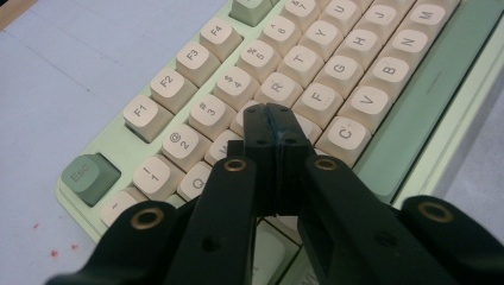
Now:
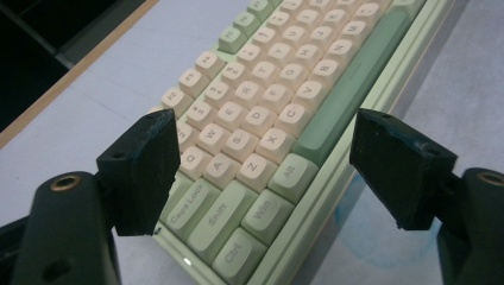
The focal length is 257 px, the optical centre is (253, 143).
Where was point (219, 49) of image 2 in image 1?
[231, 15]
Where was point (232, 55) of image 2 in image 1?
[251, 27]
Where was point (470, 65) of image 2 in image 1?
out of view
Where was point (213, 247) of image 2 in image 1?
out of view
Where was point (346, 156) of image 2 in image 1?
hidden
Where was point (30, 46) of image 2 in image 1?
out of view
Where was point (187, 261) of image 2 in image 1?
out of view
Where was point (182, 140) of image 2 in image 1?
[184, 154]
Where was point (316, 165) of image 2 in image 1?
hidden
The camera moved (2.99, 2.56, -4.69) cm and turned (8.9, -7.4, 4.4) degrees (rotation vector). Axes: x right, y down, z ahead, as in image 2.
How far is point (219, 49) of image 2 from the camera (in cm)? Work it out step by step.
Match in image 1: (231, 15)
Lens distortion: small
Without the rotation = (231, 15) rotated by (-8.9, 7.4, -4.4) degrees = (257, 63)
Shift in x = 257 - 219 = 38 px
Pixels from centre = 257 - 253 = 4 px
Depth = (focal length · move right - pixels from centre · move ahead) / shift = (257 · 2.99 - 4 · (-4.69)) / 38 = (768.43 - (-18.76)) / 38 = 787.19 / 38 = 20.7 cm
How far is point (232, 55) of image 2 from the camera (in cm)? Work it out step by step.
Match in image 1: (251, 27)
Lens distortion: small
Without the rotation = (251, 27) rotated by (-8.9, 7.4, -4.4) degrees = (277, 71)
Shift in x = 277 - 232 = 45 px
Pixels from centre = 277 - 253 = 24 px
Depth = (focal length · move right - pixels from centre · move ahead) / shift = (257 · 2.99 - 24 · (-4.69)) / 45 = (768.43 - (-112.56)) / 45 = 880.99 / 45 = 19.6 cm
